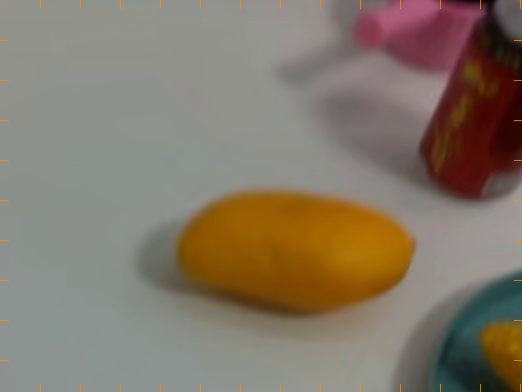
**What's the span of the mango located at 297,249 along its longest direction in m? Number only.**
0.121

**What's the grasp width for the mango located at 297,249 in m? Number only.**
0.063

